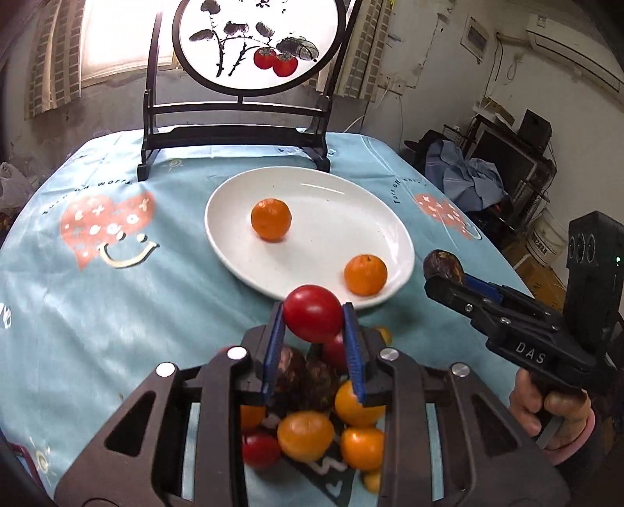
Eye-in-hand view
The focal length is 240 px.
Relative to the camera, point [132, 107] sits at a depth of 0.662 m.
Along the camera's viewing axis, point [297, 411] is 0.141 m out.
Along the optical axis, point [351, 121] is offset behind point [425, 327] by 0.819 m.
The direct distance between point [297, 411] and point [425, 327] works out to 0.170 m.
